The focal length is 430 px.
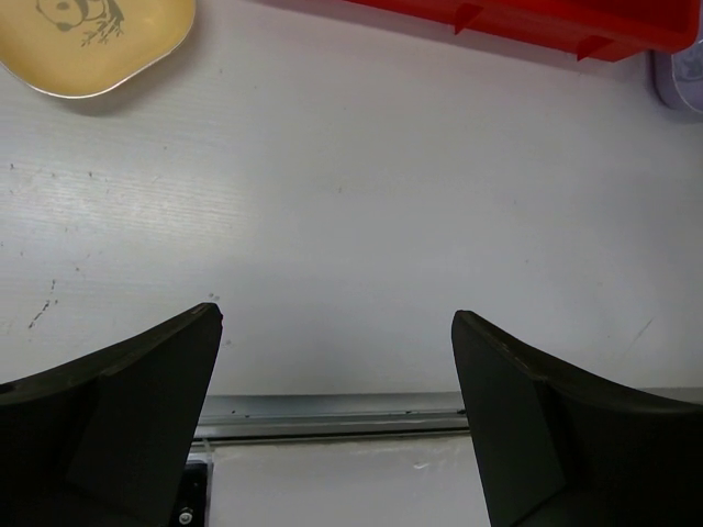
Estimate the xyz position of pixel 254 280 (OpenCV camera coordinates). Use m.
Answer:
(-0.082, 0.011, 0.366)

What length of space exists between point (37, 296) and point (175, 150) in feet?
0.50

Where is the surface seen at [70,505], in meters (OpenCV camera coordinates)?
(-0.050, 0.042, 0.076)

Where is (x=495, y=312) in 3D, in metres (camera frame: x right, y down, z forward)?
(0.145, 0.045, 0.434)

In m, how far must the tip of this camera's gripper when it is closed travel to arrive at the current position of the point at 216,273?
0.23

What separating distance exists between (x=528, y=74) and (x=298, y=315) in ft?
1.10

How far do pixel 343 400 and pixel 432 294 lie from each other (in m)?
0.13

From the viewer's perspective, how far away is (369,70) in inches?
15.29

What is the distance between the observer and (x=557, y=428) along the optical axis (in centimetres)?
7.4

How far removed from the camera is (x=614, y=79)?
46.8cm

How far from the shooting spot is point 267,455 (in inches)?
14.43

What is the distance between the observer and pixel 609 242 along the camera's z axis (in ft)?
1.55

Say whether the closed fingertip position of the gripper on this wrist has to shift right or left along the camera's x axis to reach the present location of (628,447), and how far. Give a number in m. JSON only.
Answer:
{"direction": "right", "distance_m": 0.042}

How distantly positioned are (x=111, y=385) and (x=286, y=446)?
0.32m

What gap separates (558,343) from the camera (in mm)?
457

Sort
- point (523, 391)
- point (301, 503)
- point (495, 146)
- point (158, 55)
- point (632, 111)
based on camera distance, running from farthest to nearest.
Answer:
point (632, 111)
point (495, 146)
point (301, 503)
point (158, 55)
point (523, 391)

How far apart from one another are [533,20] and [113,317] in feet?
1.38

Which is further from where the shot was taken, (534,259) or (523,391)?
(534,259)

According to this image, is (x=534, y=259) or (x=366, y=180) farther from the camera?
(x=534, y=259)

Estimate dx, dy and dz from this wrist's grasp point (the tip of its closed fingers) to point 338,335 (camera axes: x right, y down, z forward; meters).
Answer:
(-0.005, 0.044, 0.239)

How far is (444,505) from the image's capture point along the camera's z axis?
1.374ft

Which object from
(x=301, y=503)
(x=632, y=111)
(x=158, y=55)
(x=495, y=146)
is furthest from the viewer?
(x=632, y=111)

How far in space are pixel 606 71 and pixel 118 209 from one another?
19.95 inches

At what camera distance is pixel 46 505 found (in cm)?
7.1

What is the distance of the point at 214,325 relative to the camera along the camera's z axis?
0.15 meters

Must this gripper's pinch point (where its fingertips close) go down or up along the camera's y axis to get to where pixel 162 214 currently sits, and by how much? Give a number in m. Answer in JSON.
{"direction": "up", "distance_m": 0.059}
